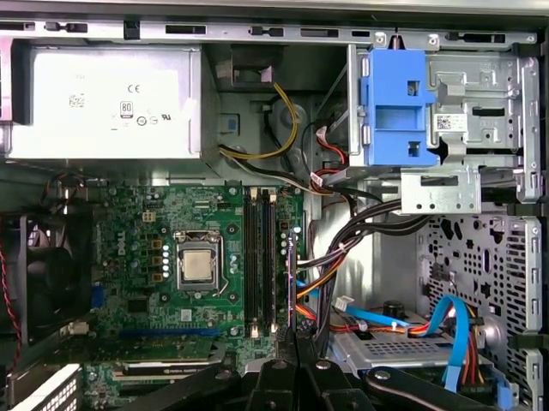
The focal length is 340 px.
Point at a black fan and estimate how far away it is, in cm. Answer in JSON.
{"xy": [48, 261], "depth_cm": 26.1}
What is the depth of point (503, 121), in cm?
24.8
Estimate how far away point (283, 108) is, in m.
0.394
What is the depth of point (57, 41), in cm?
22.8
